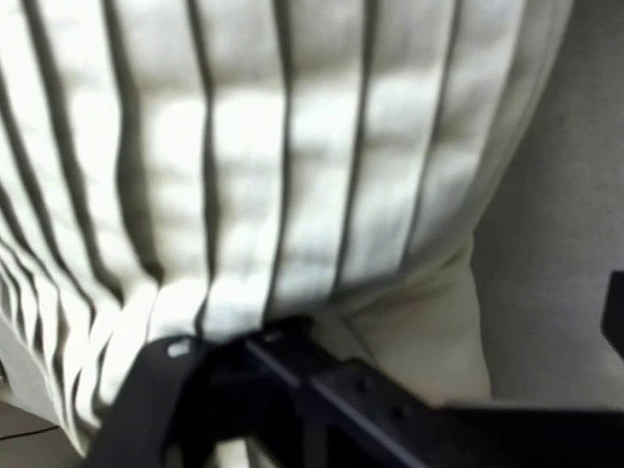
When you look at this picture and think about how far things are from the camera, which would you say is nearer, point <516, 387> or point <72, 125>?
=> Point <72, 125>.
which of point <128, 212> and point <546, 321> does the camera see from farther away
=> Point <546, 321>.
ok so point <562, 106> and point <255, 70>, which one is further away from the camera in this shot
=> Point <562, 106>.
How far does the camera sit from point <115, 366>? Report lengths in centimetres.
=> Around 13.2 centimeters.
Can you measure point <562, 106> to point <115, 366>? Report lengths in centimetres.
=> Around 19.3 centimeters.
